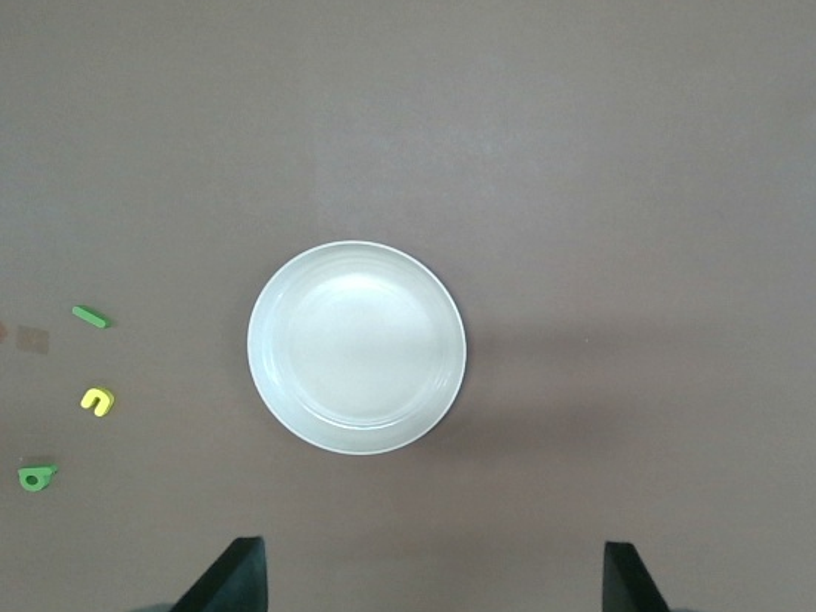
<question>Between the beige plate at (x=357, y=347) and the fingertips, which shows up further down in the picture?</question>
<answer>The fingertips are further down in the picture.</answer>
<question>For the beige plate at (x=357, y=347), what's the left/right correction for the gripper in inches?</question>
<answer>Approximately 3.9 inches left.</answer>
